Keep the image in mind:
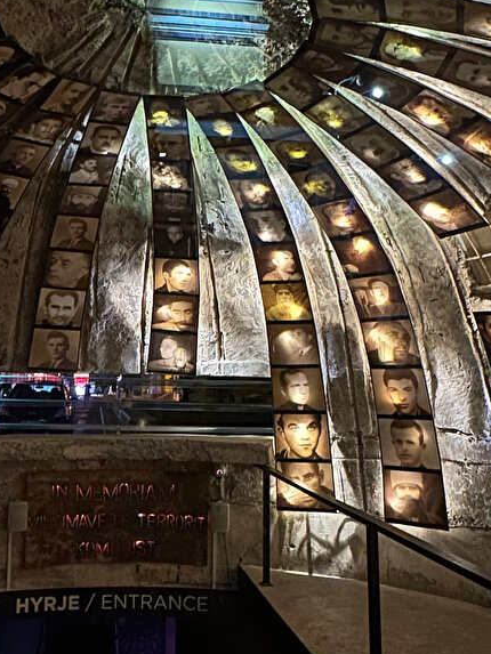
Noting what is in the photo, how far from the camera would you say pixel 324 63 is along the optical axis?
5735 mm

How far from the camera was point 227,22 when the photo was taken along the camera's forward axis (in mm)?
5276

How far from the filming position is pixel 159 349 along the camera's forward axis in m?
8.79

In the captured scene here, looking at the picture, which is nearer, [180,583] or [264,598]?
[264,598]

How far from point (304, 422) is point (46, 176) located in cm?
427

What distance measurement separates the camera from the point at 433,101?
5998mm

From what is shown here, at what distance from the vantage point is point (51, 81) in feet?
19.4

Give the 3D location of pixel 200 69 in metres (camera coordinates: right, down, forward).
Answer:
(-0.40, -2.23, 5.90)

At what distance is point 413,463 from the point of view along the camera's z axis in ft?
26.6

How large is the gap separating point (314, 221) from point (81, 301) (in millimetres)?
2966

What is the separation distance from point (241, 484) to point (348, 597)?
2.06 m

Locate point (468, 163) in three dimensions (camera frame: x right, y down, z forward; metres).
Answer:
(2.03, -1.52, 6.68)

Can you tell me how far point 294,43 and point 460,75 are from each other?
1296mm

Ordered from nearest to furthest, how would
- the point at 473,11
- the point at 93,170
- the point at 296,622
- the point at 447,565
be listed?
the point at 447,565 < the point at 473,11 < the point at 296,622 < the point at 93,170

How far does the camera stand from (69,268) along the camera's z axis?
27.1 ft

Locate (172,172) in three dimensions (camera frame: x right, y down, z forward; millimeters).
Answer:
(-862, -1813, 8046)

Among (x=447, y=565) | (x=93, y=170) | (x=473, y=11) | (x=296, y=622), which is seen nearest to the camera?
(x=447, y=565)

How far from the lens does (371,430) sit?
840 centimetres

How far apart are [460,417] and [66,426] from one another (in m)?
4.37

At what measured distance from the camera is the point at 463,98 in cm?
586

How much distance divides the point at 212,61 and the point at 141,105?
1.33m

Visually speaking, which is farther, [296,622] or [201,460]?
[201,460]

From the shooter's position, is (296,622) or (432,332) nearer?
(296,622)
